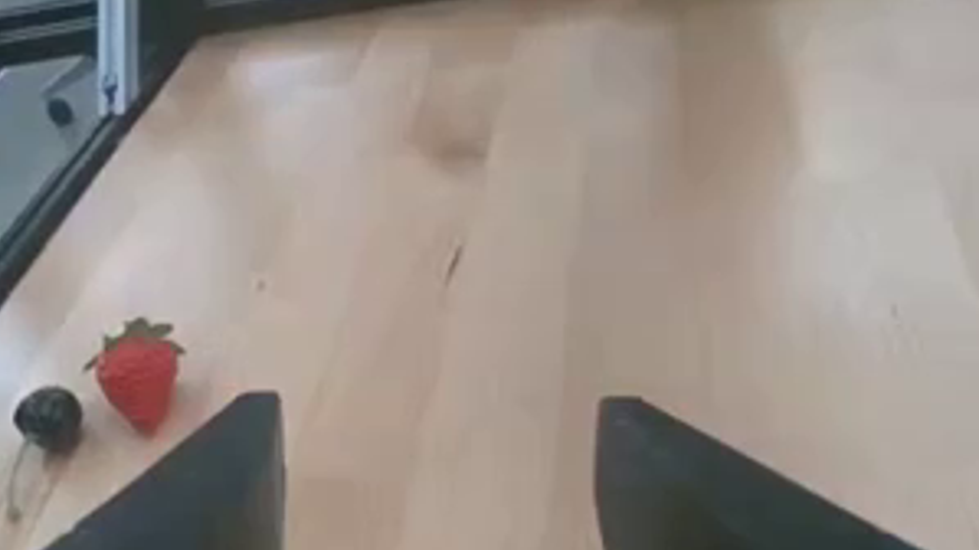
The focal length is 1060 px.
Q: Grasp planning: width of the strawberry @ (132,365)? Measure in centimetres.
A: 3.6 centimetres.
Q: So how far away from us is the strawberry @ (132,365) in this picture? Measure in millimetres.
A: 415 millimetres.
